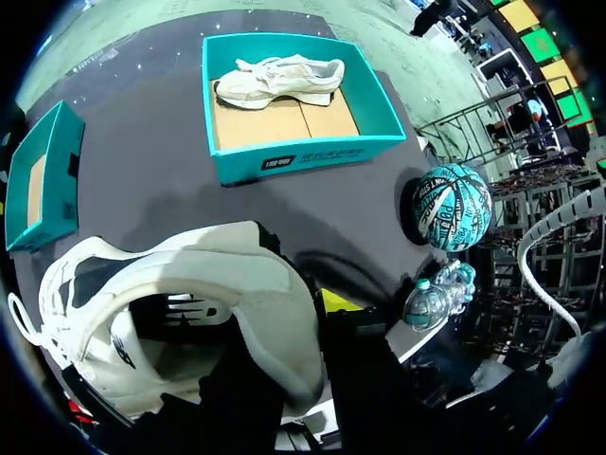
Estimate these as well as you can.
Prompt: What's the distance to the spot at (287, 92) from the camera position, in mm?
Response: Around 384 mm

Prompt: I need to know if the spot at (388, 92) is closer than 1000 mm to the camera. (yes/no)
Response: Yes

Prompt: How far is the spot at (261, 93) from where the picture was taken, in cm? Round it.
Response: Around 35 cm

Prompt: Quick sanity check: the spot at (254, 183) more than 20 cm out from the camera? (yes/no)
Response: Yes

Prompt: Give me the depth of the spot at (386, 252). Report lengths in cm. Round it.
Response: Around 48 cm

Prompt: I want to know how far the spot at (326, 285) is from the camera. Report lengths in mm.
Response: Around 417 mm

